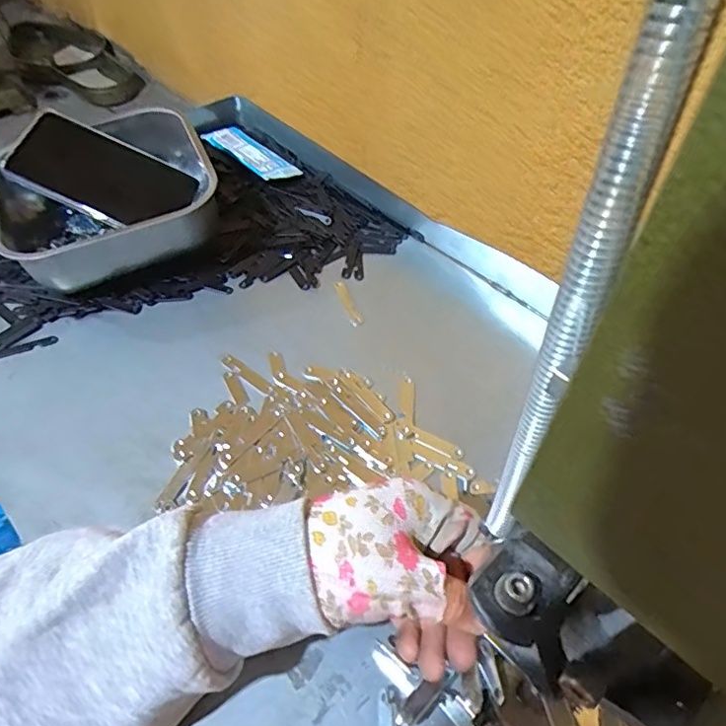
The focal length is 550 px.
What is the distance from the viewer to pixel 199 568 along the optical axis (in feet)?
0.83

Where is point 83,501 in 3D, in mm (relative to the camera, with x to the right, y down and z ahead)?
(-184, 91, 372)

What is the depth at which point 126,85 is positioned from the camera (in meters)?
2.32

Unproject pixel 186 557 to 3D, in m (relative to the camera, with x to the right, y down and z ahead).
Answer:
(-0.079, 0.088, 0.254)

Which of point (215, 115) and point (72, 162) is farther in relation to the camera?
point (215, 115)

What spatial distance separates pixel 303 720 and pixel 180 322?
30.4 centimetres

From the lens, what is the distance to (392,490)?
0.919 ft

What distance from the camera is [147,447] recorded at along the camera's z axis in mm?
388

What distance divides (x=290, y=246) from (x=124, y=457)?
237 mm

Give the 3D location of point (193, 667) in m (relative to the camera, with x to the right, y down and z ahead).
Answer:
(-0.073, 0.131, 0.245)

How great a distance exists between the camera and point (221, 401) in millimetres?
409

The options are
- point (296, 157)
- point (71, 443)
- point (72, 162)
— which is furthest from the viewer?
point (296, 157)

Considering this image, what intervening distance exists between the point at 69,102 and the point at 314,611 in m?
2.71

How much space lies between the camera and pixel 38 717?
0.25 metres

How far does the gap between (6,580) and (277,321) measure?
25.9 centimetres

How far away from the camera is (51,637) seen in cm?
24.7

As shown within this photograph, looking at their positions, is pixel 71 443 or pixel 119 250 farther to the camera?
pixel 119 250

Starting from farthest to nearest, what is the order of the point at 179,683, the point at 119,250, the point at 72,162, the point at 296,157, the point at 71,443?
the point at 296,157 > the point at 72,162 > the point at 119,250 > the point at 71,443 > the point at 179,683

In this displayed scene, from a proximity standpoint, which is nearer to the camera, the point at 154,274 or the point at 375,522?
the point at 375,522

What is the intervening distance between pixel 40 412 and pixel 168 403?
0.10 m

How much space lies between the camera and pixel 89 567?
25.1 centimetres

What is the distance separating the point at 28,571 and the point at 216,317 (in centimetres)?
24.5

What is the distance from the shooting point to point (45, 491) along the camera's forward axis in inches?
14.76
